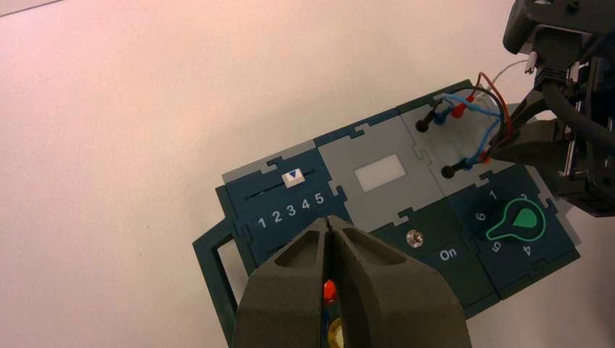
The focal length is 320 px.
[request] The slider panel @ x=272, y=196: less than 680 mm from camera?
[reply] yes
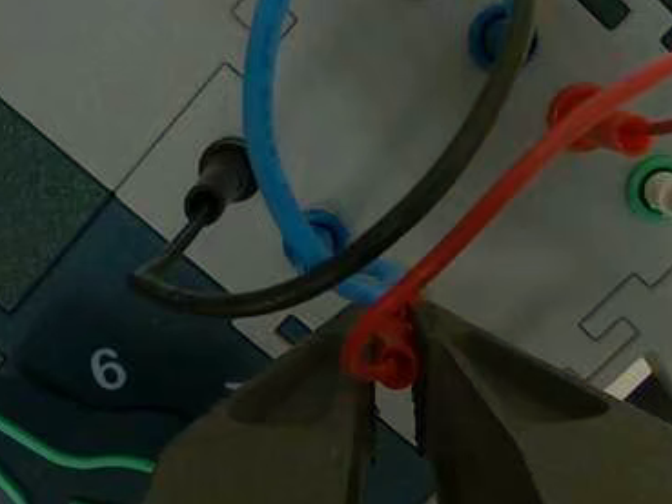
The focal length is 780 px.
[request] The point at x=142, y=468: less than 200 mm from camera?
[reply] yes
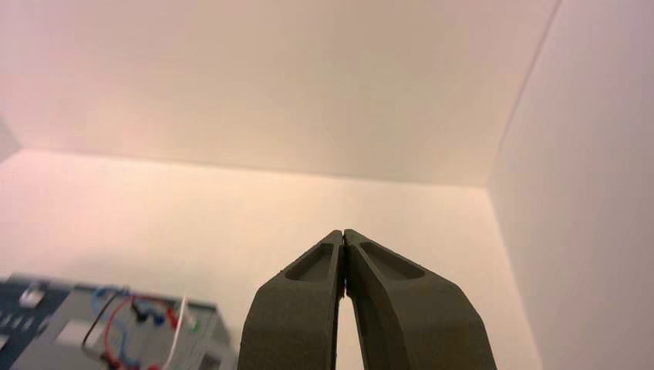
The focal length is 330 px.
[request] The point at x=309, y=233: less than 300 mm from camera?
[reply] no
